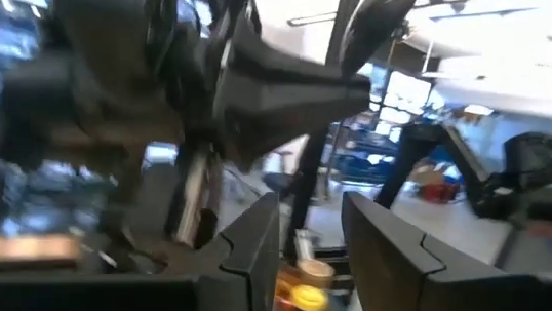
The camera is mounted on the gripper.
I need to know which of the point at 407,170 and the point at 458,255 is farther from the camera.
=> the point at 407,170
I need to know which of the point at 16,179 and the point at 242,187 is farther from the camera.
=> the point at 242,187
I need to know which of the point at 267,146 and the point at 481,40 is farther from the camera.
=> the point at 481,40
So how far away from us is the point at 145,135 in this picture in mm?
=> 185 millimetres
